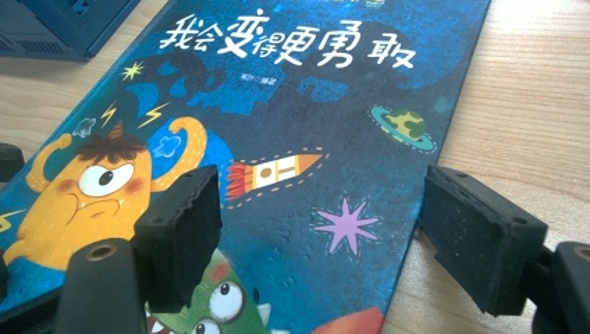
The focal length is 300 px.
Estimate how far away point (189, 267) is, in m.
0.07
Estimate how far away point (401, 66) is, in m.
0.14
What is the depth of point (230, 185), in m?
0.13
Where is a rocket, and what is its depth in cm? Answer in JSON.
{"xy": [248, 177], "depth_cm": 13.1}
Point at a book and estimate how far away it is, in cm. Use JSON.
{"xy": [295, 93], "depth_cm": 14.9}
